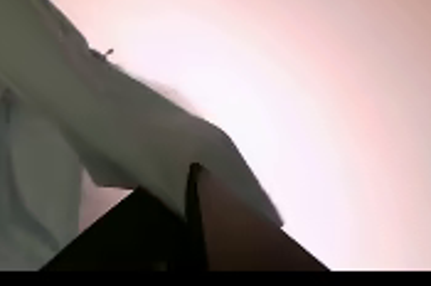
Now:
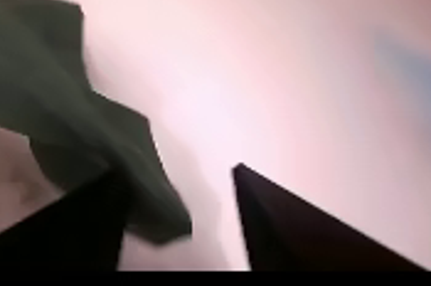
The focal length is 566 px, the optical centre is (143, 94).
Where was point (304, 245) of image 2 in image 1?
on the gripper
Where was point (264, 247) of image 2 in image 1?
on the gripper
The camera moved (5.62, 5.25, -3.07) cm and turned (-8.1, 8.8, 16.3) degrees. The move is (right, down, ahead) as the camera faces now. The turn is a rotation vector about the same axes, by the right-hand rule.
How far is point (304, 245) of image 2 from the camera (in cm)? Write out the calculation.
Match in image 1: it moves with the camera, so can't triangulate
Depth ≈ 11.4 cm
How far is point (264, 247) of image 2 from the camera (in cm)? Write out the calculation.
Match in image 1: it moves with the camera, so can't triangulate
Depth ≈ 13.9 cm
